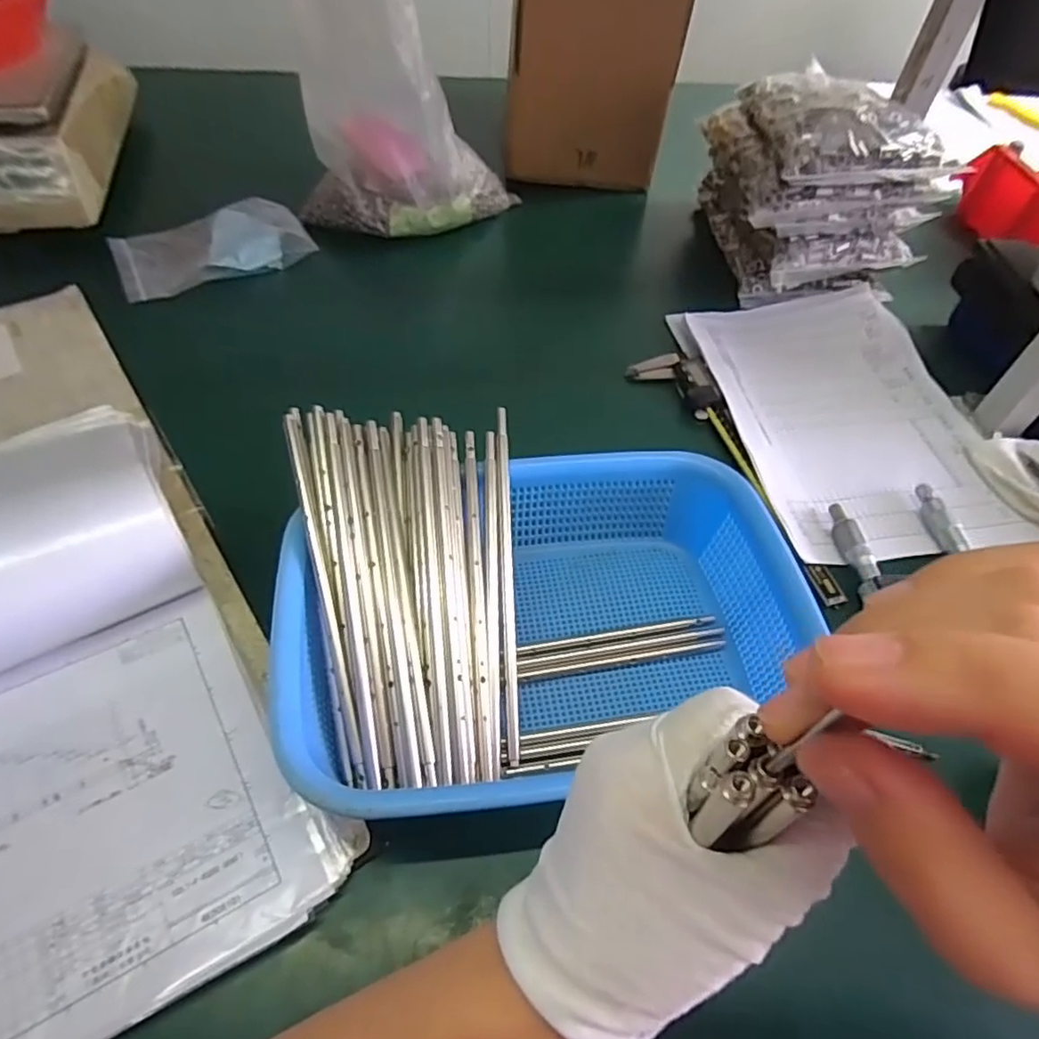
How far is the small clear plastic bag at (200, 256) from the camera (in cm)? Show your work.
Edges: (119, 278), (302, 224)
Physical size ≈ 19.4 cm
Apparent size = √((302 − 119)² + (278 − 224)²) = 191 px
Focal length ≈ 620 px
Depth = focal length × physical size ÷ apparent size = 620 × 19.4 ÷ 191 = 63.0 cm
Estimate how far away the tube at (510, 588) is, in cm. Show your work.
Edges: (501, 409), (514, 769)
Physical size ≈ 21.7 cm
Apparent size = √((514 − 501)² + (769 − 409)²) = 360 px
Depth = focal length × physical size ÷ apparent size = 620 × 21.7 ÷ 360 = 37.4 cm
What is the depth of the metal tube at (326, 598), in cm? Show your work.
Edges: (294, 407), (357, 787)
Physical size ≈ 21.4 cm
Apparent size = √((357 − 294)² + (787 − 407)²) = 385 px
Depth = focal length × physical size ÷ apparent size = 620 × 21.4 ÷ 385 = 34.5 cm
